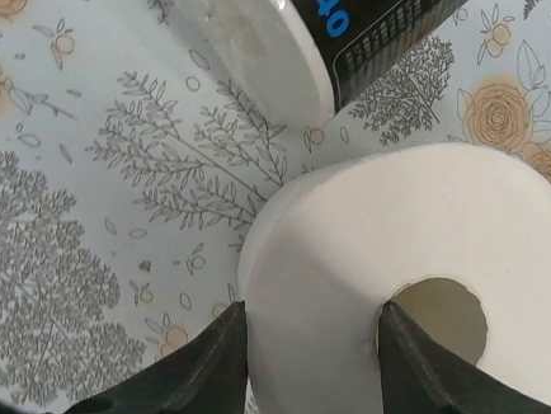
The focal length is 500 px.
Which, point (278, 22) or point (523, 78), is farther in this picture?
point (523, 78)

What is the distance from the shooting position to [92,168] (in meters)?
0.231

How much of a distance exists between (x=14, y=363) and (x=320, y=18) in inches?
7.78

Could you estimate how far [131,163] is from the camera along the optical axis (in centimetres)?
23.4

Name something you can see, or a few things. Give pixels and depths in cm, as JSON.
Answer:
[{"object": "white roll", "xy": [523, 268], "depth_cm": 13.8}]

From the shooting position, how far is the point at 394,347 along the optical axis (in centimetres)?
10.5

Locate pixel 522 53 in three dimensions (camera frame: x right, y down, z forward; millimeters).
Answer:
(132, -82, 261)

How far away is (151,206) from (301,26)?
0.120m

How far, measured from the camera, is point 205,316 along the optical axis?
0.789 feet

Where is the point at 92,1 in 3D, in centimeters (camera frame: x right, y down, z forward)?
(-7.8, -8.8, 22.9)

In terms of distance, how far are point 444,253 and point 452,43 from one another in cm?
15.9

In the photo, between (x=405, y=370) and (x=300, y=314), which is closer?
(x=405, y=370)

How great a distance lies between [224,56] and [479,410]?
19.2 cm

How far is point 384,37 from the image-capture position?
167mm

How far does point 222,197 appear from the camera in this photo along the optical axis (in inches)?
9.45

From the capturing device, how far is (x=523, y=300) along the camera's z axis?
0.455 feet

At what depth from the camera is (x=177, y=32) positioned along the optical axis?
0.771 ft

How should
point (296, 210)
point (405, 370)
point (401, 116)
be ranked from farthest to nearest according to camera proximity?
point (401, 116) > point (296, 210) > point (405, 370)
